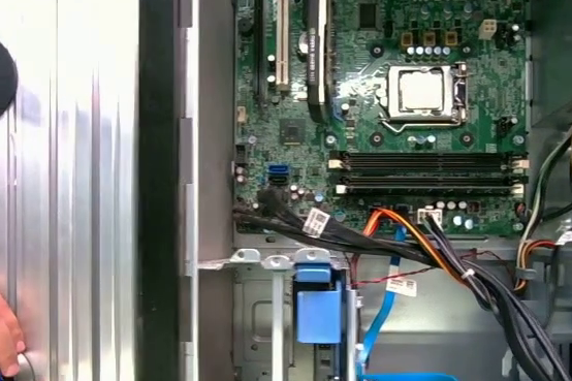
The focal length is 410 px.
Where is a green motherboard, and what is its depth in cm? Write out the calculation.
Pixel: (379, 100)
Opposite edges: (236, 115), (525, 115)
Apparent size = 525 - 236 = 289 px
Real size: about 24.1 cm
Distance = focal length * real size / apparent size = 410 * 24.1 / 289 = 34.2 cm
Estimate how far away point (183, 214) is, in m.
0.20
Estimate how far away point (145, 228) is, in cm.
19.1
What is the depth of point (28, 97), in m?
0.37
